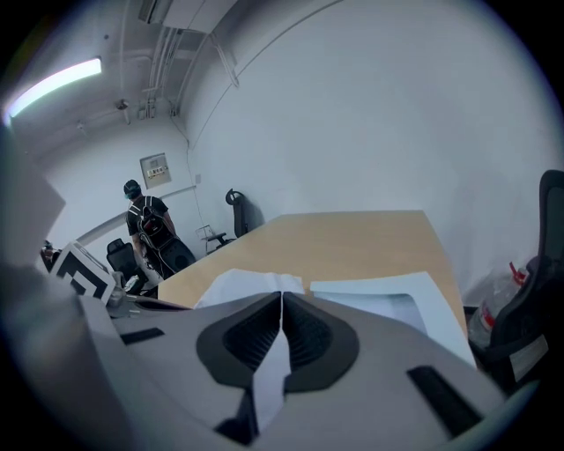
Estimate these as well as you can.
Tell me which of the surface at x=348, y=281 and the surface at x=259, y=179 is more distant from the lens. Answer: The surface at x=259, y=179
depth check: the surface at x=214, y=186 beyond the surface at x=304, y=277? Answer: Yep
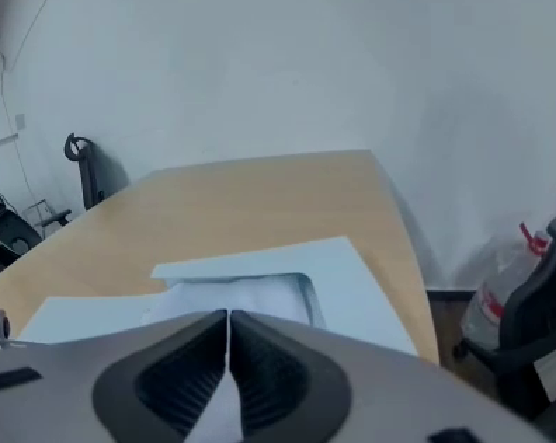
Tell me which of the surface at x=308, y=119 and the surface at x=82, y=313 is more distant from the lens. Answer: The surface at x=308, y=119
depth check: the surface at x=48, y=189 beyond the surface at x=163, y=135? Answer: Yep
